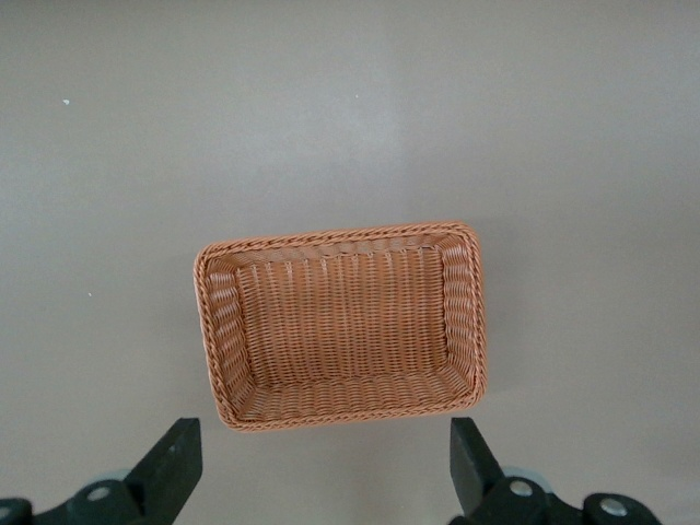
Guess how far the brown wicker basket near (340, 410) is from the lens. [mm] 545 millimetres
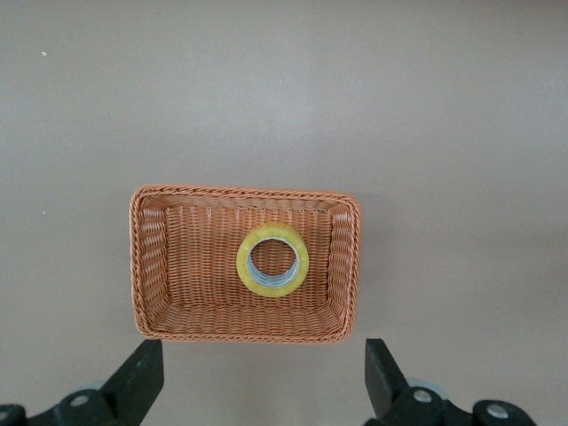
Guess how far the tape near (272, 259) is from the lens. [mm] 584 millimetres
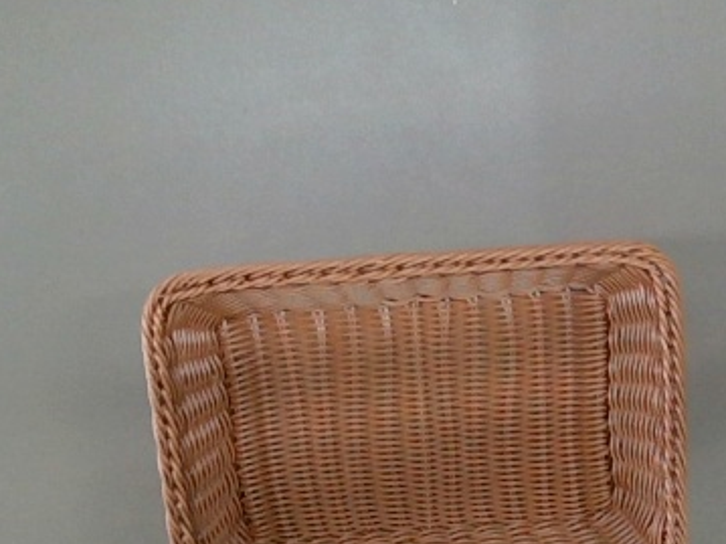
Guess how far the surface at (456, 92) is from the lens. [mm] 537 millimetres
